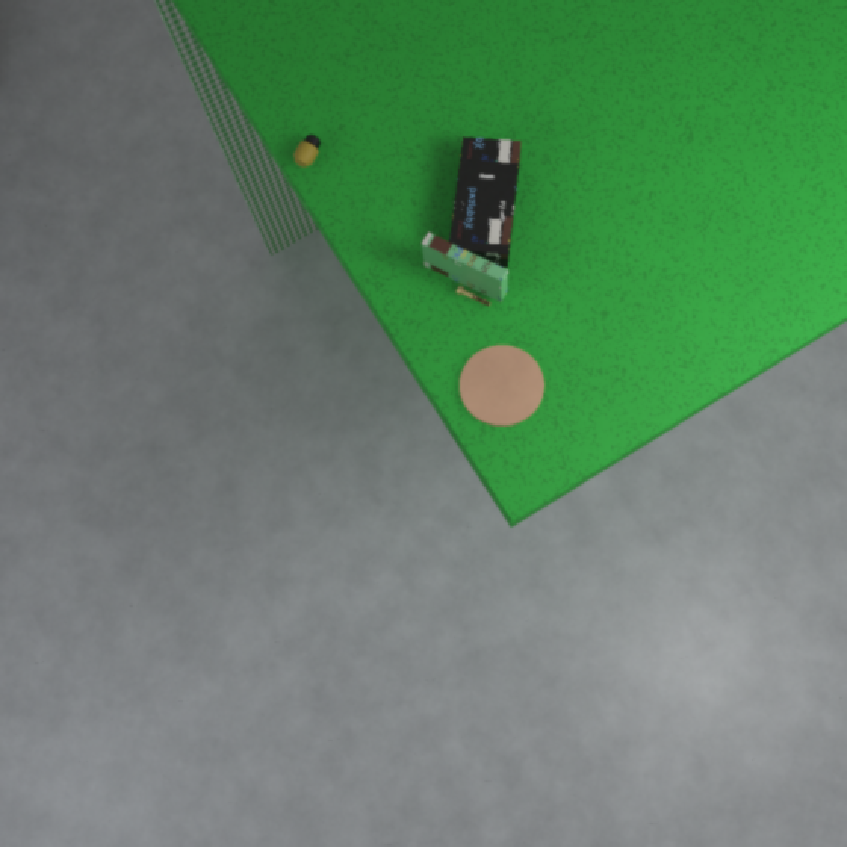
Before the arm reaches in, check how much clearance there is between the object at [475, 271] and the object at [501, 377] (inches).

2.0

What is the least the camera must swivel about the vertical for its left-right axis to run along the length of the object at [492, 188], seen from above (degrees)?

83

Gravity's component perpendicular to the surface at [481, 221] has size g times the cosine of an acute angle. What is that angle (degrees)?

0

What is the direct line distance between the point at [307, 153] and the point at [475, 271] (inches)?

9.8

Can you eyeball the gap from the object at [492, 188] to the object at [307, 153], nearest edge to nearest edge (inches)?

6.4

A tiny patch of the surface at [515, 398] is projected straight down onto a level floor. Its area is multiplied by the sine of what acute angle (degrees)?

90

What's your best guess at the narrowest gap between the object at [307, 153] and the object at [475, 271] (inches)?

6.9

